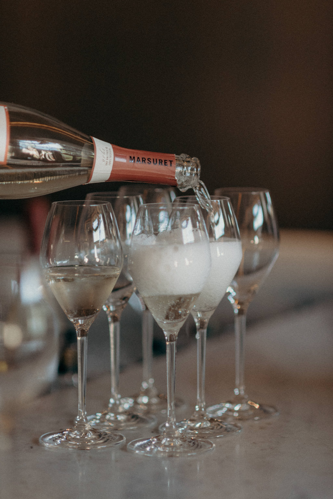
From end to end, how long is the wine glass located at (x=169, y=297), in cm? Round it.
The longest side of the wine glass located at (x=169, y=297) is approximately 21 centimeters.

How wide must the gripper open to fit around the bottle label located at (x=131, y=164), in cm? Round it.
The true width of the bottle label located at (x=131, y=164) is 3 centimeters.

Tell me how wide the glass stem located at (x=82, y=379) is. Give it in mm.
A gripper closing on the glass stem located at (x=82, y=379) needs an opening of about 7 millimeters.

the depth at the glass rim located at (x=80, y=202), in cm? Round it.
The range from the camera to the glass rim located at (x=80, y=202) is 80 centimeters.

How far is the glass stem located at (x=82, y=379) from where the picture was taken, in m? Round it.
From where the picture was taken, the glass stem located at (x=82, y=379) is about 0.81 meters away.

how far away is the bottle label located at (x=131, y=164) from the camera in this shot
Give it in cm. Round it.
The distance from the camera to the bottle label located at (x=131, y=164) is 84 centimeters.

